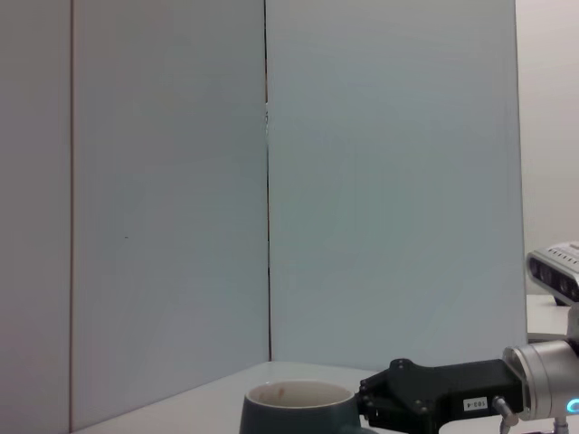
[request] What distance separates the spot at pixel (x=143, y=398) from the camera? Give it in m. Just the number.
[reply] 0.675
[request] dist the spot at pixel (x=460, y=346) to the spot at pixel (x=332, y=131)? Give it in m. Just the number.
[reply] 0.372
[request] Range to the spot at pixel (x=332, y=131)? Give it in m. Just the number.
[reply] 0.870
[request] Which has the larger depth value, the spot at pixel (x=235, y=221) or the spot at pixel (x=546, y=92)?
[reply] spot at pixel (x=546, y=92)
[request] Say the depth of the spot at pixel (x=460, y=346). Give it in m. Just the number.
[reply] 0.779
